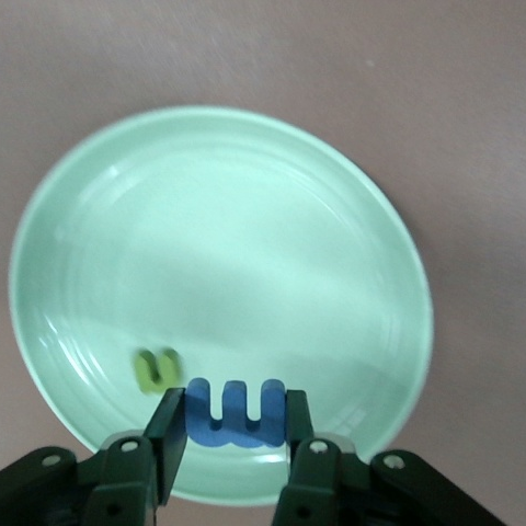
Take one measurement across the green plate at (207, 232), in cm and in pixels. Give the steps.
Physical span ~ 19.0 cm
Edges: (10, 273), (426, 287)
Span in pixels = sqrt((426 - 10)**2 + (287 - 273)**2) = 416 px
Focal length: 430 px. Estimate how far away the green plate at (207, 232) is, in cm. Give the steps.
Distance = focal length * physical span / span in pixels = 430 * 19.0 / 416 = 19.6 cm
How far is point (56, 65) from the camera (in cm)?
20.1
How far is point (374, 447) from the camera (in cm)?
20.2
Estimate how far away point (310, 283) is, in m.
0.208
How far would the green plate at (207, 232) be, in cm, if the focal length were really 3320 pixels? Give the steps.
Distance = focal length * physical span / span in pixels = 3320 * 19.0 / 416 = 151.6 cm
